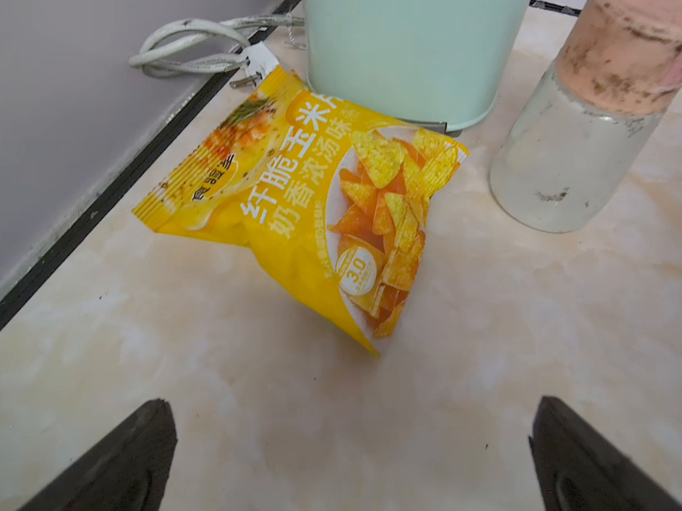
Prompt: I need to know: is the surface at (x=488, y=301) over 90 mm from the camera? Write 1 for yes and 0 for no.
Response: 1

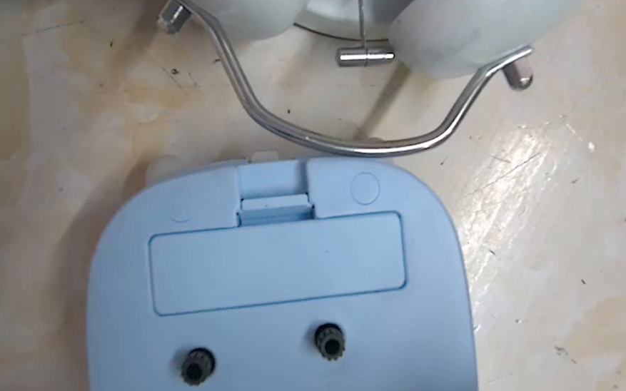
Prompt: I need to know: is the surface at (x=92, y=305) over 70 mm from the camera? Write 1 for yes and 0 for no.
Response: 1

